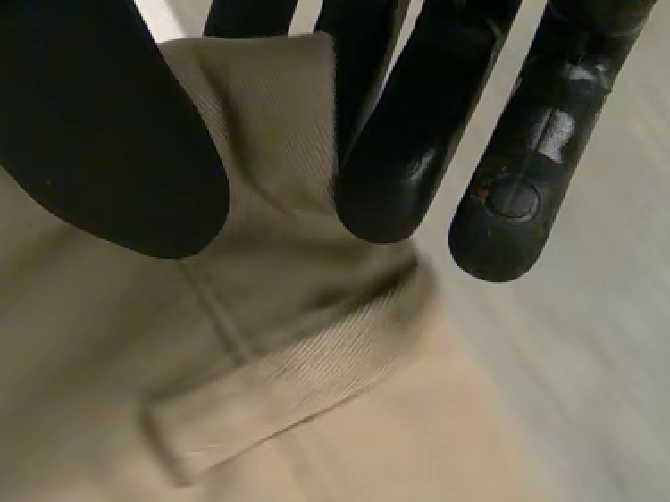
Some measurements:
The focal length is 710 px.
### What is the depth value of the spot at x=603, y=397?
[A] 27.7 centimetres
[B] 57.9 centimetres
B

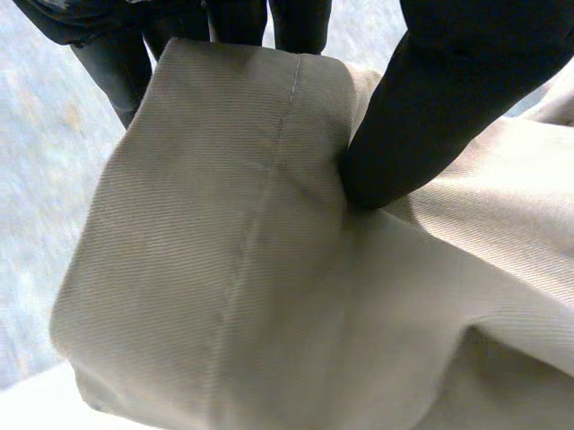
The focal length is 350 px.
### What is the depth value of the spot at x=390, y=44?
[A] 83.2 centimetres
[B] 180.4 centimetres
A

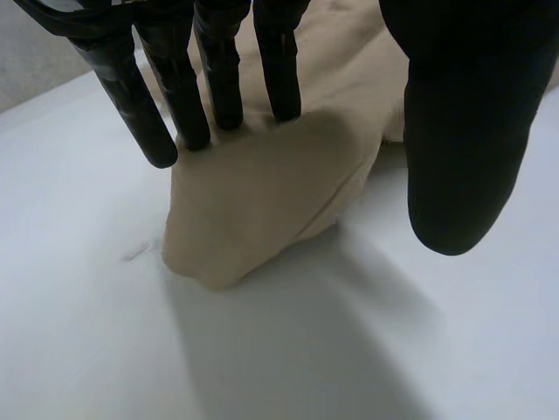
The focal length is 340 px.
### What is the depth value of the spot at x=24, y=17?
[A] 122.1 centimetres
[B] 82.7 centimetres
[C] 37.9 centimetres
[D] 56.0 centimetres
D

